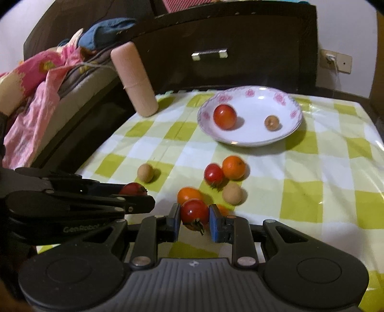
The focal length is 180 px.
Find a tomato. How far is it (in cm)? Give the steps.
Position in the image: (213, 174)
Endpoints: (205, 168), (223, 181)
Size in pixels = √((223 - 205)² + (181 - 168)²) = 22 px
Physical size ≈ 2.9 cm
Distance = focal length · physical size / size in pixels = 180 · 2.9 / 22 = 23.7 cm
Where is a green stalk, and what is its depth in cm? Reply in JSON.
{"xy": [198, 225], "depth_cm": 13.3}
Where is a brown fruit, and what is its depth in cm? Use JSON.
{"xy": [232, 193], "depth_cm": 20.8}
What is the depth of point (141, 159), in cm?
32.2
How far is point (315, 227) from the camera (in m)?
0.163
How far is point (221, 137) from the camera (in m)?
0.291
